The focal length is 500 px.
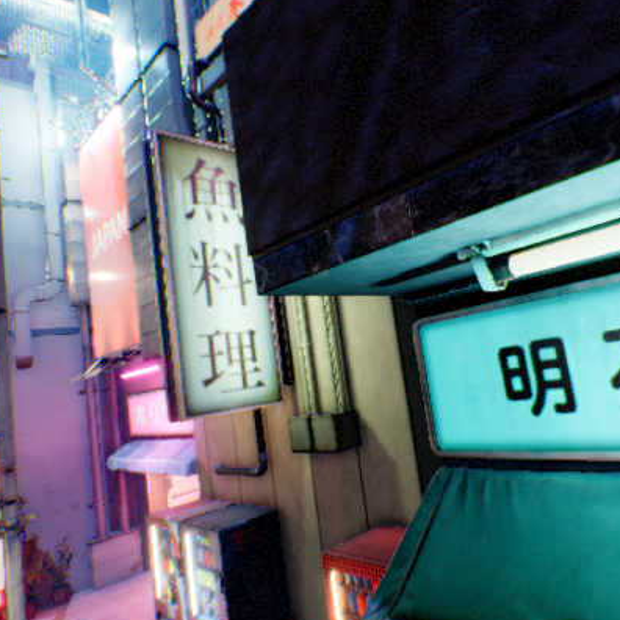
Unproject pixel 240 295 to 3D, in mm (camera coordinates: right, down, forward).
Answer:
(-821, -187, 6481)

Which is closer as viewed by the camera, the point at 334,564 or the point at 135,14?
the point at 334,564

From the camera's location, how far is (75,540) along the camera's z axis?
12.0m

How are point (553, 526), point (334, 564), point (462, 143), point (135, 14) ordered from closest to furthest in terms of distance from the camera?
point (462, 143), point (553, 526), point (334, 564), point (135, 14)

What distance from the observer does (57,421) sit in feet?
40.1

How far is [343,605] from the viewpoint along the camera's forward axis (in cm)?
500

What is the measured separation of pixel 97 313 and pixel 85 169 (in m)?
3.47

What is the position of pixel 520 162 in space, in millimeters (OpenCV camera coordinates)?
(563, -393, 1261)

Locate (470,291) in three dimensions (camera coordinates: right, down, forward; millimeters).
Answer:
(854, -94, 2536)

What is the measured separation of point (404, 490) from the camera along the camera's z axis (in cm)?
538

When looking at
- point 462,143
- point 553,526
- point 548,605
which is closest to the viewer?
point 462,143

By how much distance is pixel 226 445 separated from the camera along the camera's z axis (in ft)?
27.3

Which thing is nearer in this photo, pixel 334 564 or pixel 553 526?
pixel 553 526

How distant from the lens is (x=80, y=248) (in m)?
12.8

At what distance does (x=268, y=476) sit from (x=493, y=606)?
571 centimetres

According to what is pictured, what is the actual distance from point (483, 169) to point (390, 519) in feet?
16.5

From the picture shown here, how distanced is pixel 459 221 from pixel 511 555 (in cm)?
157

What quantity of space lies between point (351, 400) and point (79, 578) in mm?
9338

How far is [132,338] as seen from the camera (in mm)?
10639

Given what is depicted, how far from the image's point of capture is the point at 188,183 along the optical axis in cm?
634

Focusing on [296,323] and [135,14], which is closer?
[296,323]

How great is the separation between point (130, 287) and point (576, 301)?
977 centimetres

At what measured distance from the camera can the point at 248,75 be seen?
223 centimetres
